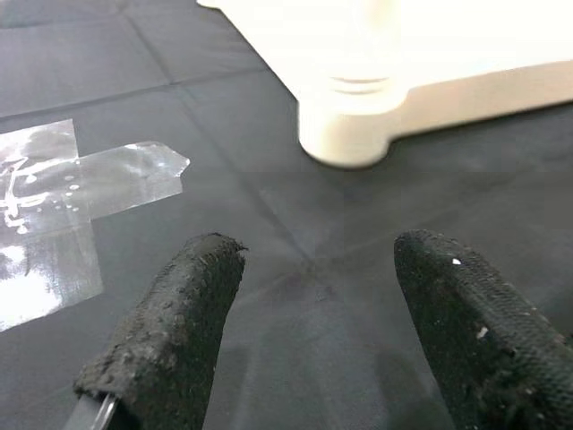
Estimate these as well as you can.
What's the range from the camera to the spot at pixel 55,382?
Answer:
Maybe 4.8 in.
Looking at this photo, is the spot at pixel 51,74 or the spot at pixel 508,220 farther from where the picture was taken?
Answer:
I think the spot at pixel 51,74.
which is nearer, the spot at pixel 274,365 or the spot at pixel 476,192
Answer:
I'd say the spot at pixel 274,365.
Need depth of the spot at pixel 334,205 from the camera.
Answer:
7.4 in.
how far is it the spot at pixel 274,365 to the spot at pixel 476,192
Answer:
That's roughly 5.8 in.
In three-dimensional space, how far apart are the spot at pixel 55,382 and the spot at pixel 48,396?
Answer:
Roughly 0.2 in.
